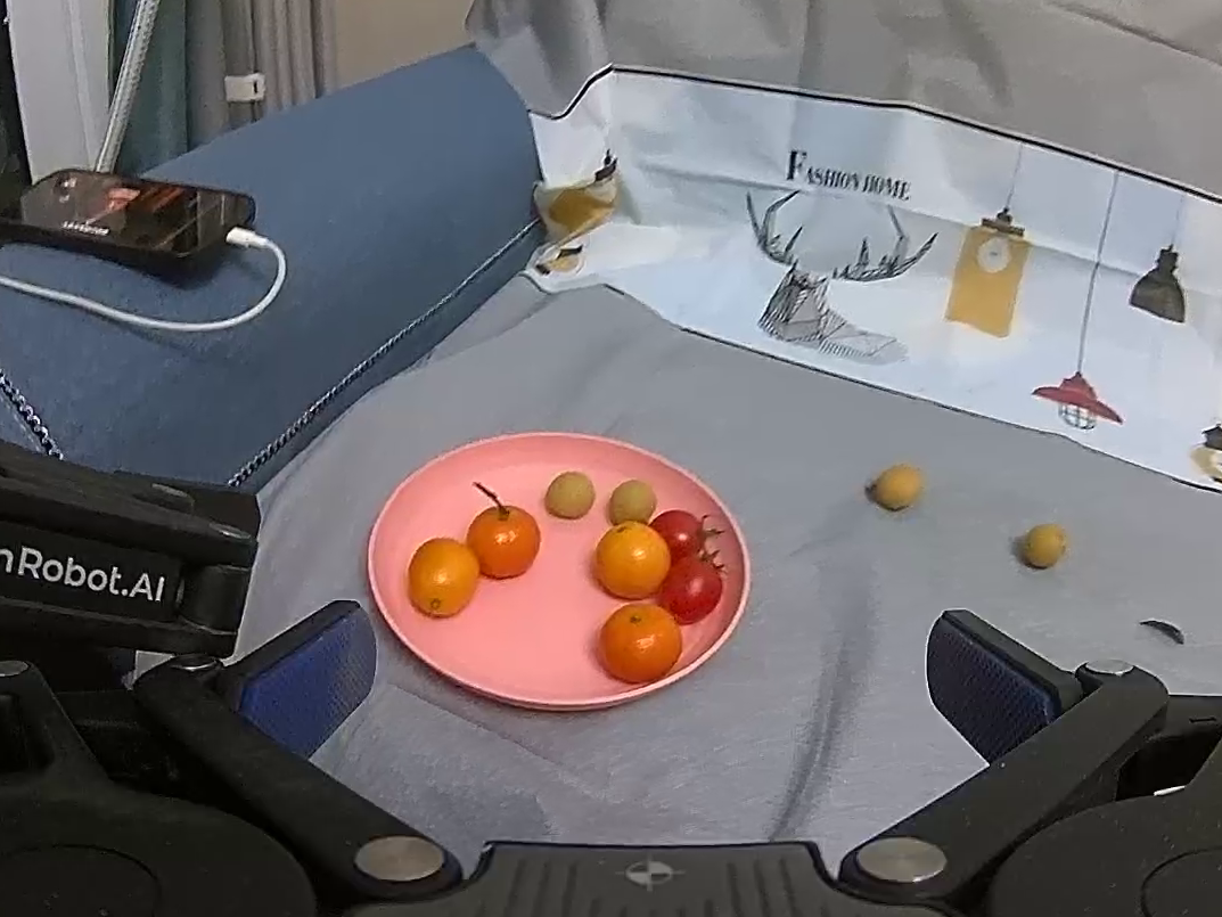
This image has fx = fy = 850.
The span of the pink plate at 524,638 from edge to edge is 19.7 centimeters.
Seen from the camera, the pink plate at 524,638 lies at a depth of 41.1 centimeters.
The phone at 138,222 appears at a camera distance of 39.3 centimeters.
